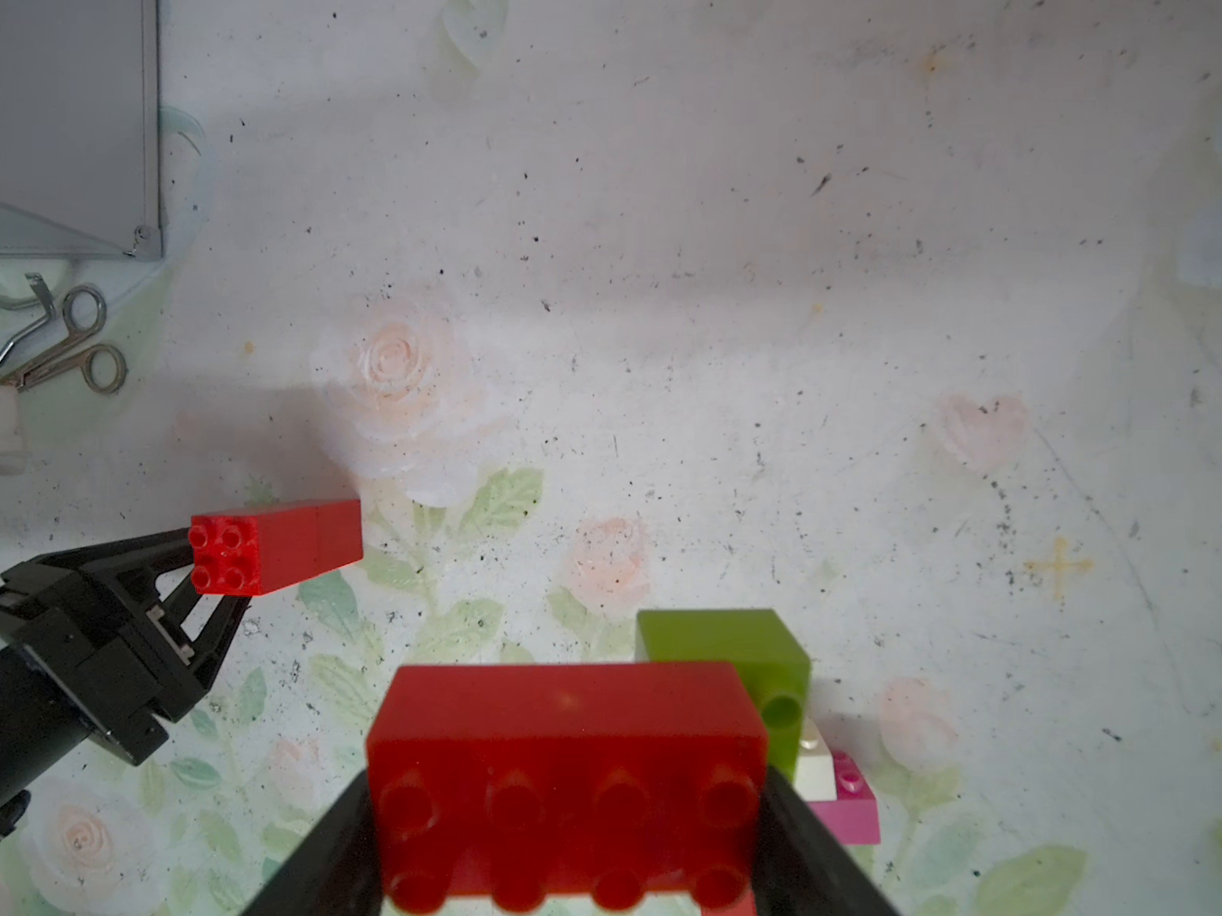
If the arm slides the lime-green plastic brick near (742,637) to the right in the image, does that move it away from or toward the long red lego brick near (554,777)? away from
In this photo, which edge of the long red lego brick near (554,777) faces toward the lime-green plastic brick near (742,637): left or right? right
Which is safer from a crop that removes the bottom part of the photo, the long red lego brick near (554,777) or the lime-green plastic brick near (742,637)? the lime-green plastic brick
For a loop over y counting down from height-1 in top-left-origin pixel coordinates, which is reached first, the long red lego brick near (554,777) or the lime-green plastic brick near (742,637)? the long red lego brick
